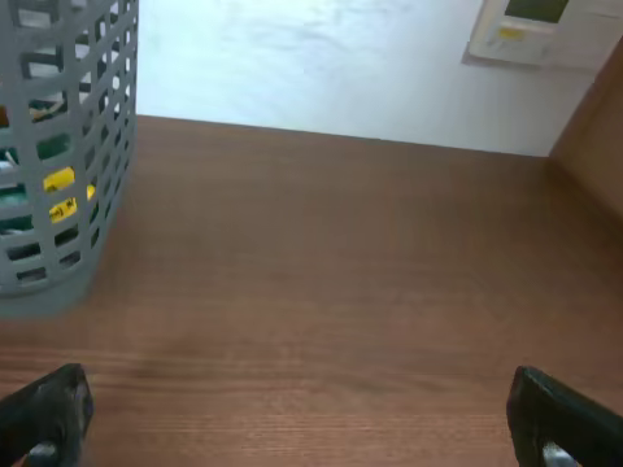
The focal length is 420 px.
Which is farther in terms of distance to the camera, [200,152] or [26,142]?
[200,152]

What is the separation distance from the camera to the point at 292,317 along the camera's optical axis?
0.35m

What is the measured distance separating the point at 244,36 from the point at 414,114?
273mm

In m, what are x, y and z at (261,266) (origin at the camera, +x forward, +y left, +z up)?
(0.389, 0.046, -0.030)

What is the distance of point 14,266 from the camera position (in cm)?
26.0

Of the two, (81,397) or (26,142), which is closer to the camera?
(81,397)

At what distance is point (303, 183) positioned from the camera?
0.51 meters

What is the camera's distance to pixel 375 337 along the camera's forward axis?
0.35 meters

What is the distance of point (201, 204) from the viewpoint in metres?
0.45

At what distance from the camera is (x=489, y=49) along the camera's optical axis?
591 mm

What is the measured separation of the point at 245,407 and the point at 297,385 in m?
0.04

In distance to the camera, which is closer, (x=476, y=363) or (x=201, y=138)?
(x=476, y=363)

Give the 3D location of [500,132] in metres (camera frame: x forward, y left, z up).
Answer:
(0.679, -0.302, 0.161)

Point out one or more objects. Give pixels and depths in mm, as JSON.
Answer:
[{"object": "small white box", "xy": [550, 30], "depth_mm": 586}]

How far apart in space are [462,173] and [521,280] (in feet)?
0.72

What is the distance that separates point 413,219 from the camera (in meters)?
0.49

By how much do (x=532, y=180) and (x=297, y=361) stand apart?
499mm

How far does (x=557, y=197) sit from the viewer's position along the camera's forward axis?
1.984 feet
